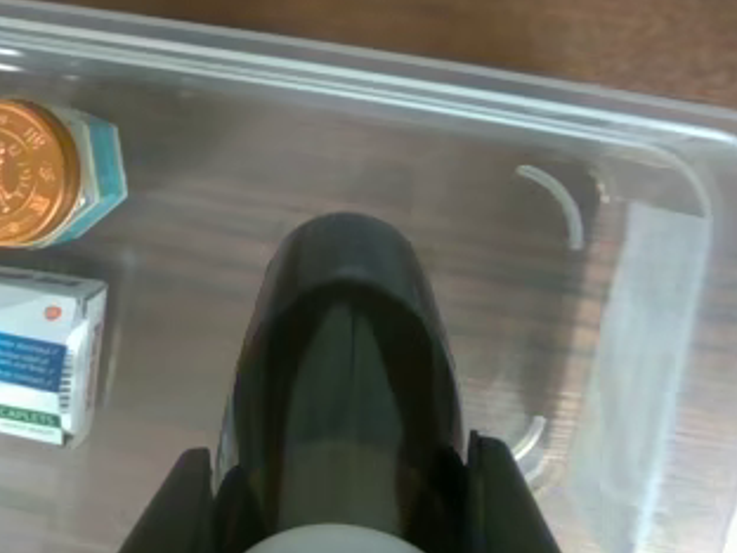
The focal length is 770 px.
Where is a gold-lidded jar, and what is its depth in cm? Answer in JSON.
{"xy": [5, 157], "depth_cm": 20.0}
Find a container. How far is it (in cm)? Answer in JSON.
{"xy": [615, 216], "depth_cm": 23.8}
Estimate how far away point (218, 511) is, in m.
0.076
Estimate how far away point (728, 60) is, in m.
0.230
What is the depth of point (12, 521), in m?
0.272
